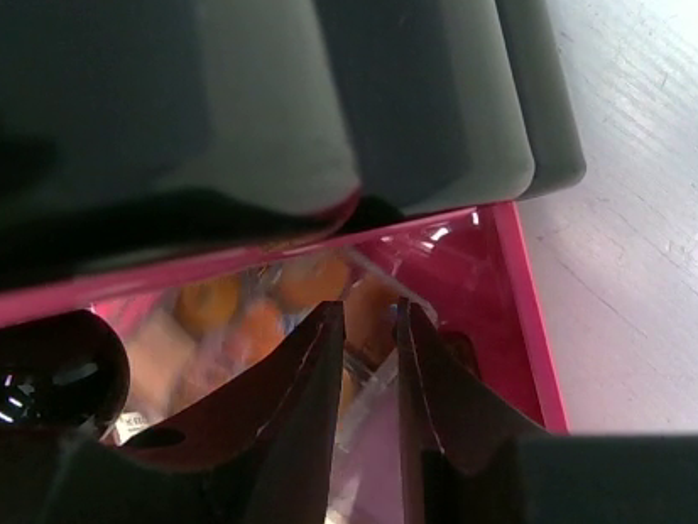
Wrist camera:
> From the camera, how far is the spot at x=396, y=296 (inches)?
6.9
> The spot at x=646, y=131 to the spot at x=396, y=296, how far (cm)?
7.6
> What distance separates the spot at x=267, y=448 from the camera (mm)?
74
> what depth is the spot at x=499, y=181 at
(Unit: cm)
8.2
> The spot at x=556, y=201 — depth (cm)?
17.2
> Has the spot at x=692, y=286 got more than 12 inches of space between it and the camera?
Nope
